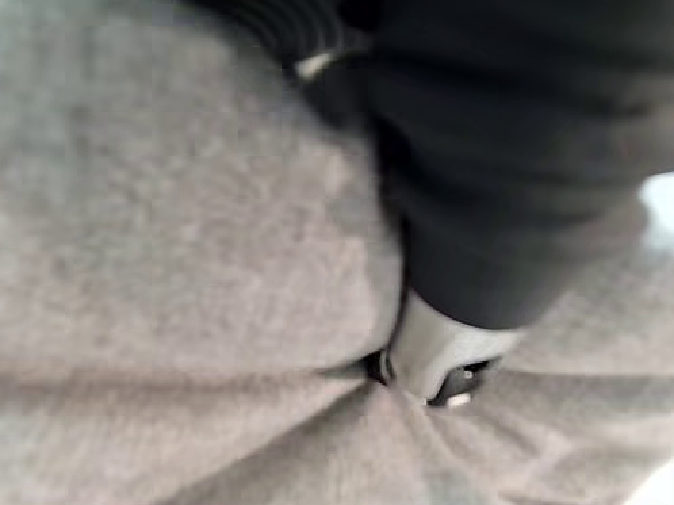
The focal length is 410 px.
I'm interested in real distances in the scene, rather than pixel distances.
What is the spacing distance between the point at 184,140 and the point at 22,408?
5.0cm

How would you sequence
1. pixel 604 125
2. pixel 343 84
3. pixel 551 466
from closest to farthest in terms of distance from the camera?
pixel 604 125 → pixel 343 84 → pixel 551 466

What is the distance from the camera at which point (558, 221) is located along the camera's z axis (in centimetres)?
6.1

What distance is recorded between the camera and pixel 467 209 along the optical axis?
0.064 meters

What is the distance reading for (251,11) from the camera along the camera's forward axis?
6.7cm

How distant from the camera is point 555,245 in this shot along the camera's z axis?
6.4 centimetres

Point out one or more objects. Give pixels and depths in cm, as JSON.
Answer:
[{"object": "grey cloth", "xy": [134, 251], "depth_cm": 6.5}]

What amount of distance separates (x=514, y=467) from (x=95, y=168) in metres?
0.110

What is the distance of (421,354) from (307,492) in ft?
0.115

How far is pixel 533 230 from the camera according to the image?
0.204 ft

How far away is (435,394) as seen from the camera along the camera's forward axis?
0.087 metres

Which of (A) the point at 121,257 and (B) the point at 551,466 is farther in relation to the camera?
(B) the point at 551,466

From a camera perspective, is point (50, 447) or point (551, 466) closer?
point (50, 447)

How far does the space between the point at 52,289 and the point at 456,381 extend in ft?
0.244

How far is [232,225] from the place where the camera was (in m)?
0.069

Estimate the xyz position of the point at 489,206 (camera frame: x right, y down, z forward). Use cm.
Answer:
(2.3, -0.7, 6.2)

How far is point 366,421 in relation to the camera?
86 mm

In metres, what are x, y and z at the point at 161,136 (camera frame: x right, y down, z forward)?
(-0.026, -0.017, 0.062)
